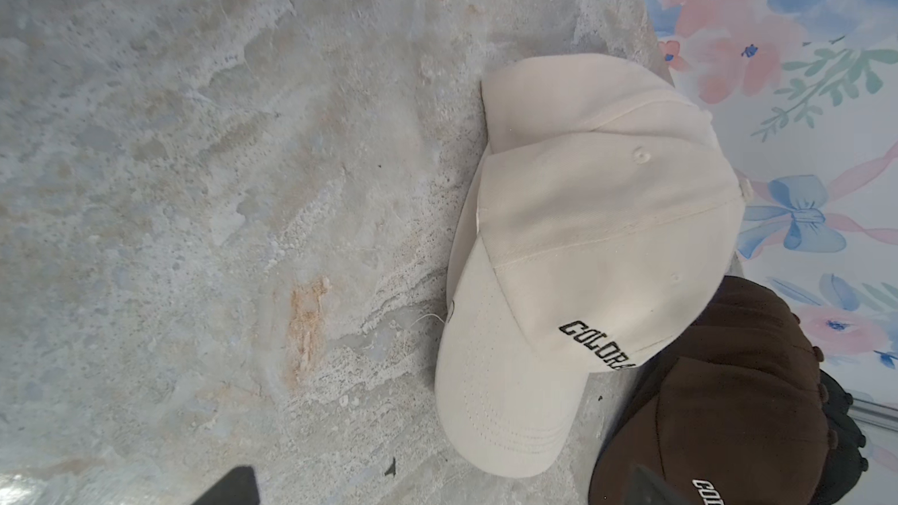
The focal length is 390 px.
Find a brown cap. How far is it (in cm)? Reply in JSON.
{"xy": [727, 425], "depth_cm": 35.2}
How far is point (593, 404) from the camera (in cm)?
37.4
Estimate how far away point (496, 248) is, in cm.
23.1
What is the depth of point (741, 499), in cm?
35.3
